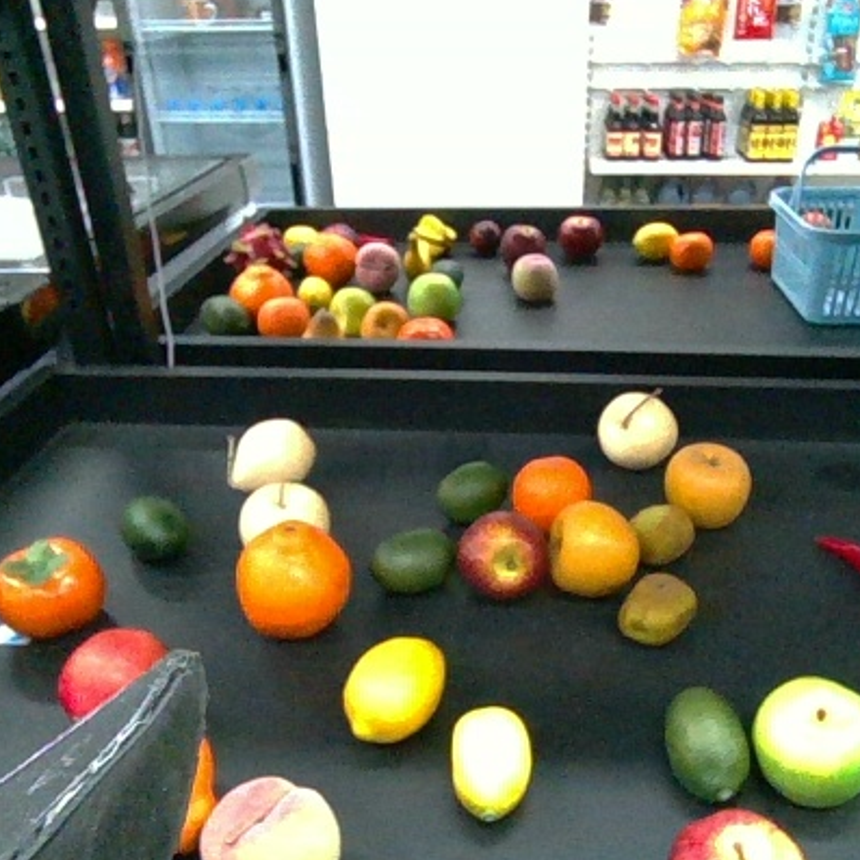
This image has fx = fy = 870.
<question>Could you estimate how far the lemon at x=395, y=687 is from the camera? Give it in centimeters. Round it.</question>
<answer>62</answer>
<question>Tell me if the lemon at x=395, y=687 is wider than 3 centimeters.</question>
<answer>Yes.</answer>
